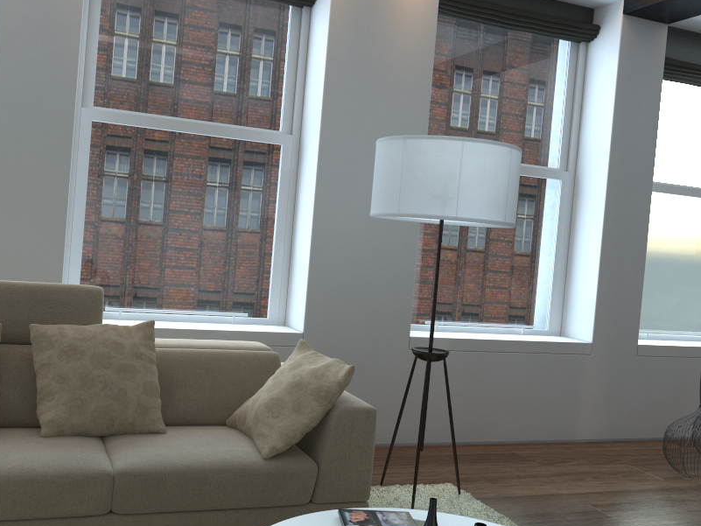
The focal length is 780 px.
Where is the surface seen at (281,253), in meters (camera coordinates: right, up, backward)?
(-0.43, 0.06, -4.75)

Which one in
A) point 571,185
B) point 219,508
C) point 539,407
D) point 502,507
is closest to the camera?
point 219,508

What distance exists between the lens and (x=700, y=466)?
4999 mm

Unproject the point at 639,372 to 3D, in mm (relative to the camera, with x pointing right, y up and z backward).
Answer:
(2011, -763, -5517)

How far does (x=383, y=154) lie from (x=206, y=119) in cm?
142

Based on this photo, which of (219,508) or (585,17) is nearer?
(219,508)

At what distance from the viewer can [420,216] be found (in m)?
3.46

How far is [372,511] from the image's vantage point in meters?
2.35

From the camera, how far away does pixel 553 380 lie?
523cm

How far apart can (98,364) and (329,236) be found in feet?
5.91

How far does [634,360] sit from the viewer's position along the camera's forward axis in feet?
18.0

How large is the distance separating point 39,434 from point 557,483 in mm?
2762

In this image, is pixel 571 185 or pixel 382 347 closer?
pixel 382 347

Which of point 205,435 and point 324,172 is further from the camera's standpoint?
point 324,172

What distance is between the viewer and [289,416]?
9.91 ft

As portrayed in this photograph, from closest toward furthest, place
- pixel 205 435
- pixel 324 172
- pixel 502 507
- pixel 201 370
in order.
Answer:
pixel 205 435 < pixel 201 370 < pixel 502 507 < pixel 324 172

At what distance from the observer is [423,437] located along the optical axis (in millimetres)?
3809

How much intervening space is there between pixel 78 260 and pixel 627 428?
3.84 m

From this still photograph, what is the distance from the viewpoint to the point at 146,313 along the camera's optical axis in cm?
445

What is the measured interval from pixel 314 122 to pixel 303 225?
611 millimetres

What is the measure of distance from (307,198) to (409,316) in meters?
0.95

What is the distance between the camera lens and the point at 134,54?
4367 mm

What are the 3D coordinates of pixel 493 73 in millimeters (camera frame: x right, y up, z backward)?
(970, 1294, -5326)
